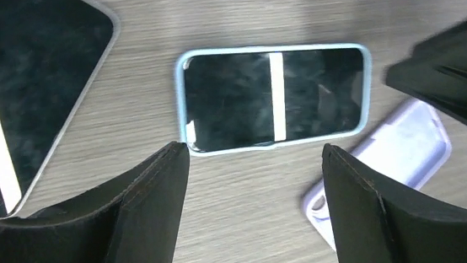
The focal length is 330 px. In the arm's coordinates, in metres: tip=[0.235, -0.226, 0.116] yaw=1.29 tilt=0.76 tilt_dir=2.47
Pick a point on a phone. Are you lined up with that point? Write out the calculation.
Phone: pixel (247, 98)
Where the gripper would land, going straight down: (212, 114)
Error right in the picture ~ 0.026 m
Error up in the picture ~ 0.011 m
Picture right, in the arm's axes = (cos(yaw), sin(yaw)) = (cos(1.29), sin(1.29)) = (0.277, 0.961)
Picture up, in the arm's axes = (-sin(yaw), cos(yaw)) = (-0.961, 0.277)
Move = error right * picture right + error up * picture up = 0.026 * (0.277, 0.961) + 0.011 * (-0.961, 0.277) = (-0.003, 0.028) m
Target = tip + move = (0.235, -0.226) + (-0.003, 0.028) = (0.232, -0.198) m
Distance to move = sqrt((-0.003)**2 + 0.028**2) = 0.028 m
Lined up (within 0.02 m)? 0.028 >= 0.02, so no
